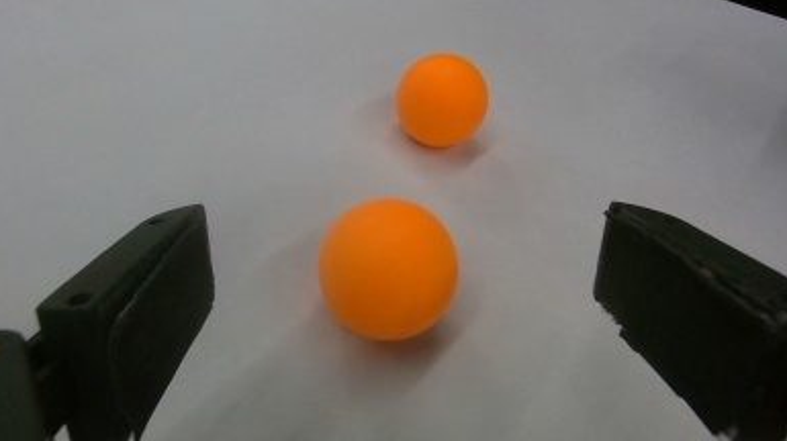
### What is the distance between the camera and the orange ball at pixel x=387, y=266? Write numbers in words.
four inches

